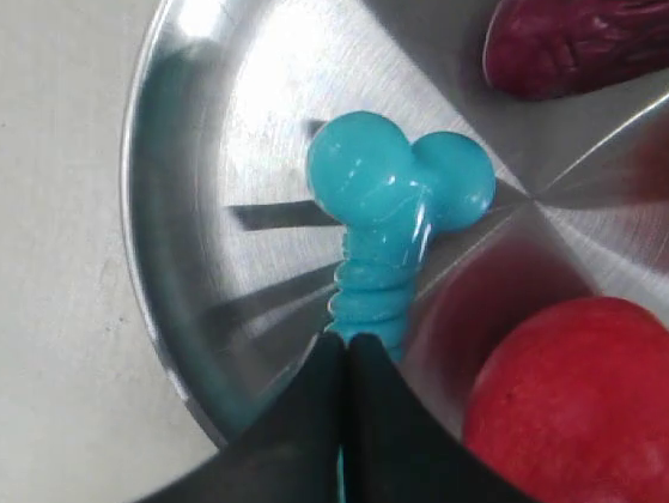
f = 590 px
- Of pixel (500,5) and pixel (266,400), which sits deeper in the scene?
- Pixel (266,400)
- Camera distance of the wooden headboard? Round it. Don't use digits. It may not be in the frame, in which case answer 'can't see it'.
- can't see it
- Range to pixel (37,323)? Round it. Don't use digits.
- Twenty centimetres
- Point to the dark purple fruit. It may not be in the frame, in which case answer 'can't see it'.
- (598,25)
